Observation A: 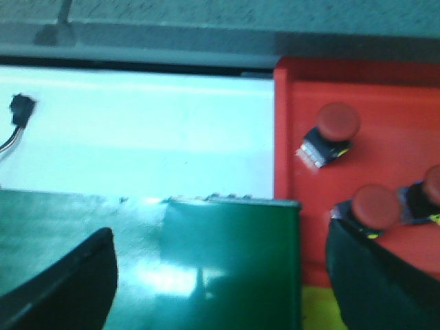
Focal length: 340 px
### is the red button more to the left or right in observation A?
right

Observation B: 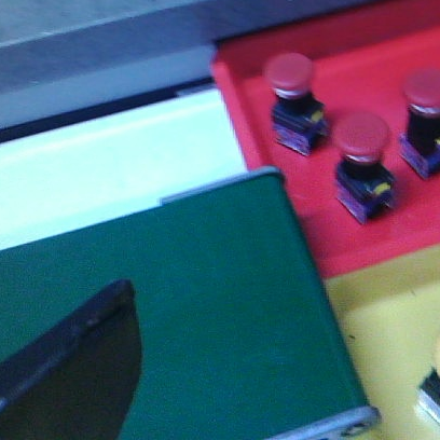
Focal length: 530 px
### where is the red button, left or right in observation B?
right

